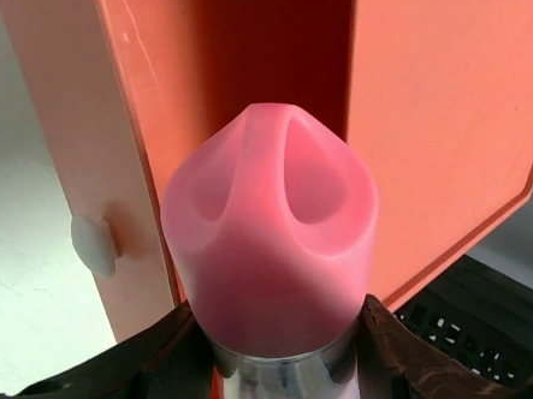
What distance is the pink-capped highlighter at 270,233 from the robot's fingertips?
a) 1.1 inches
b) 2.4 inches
b
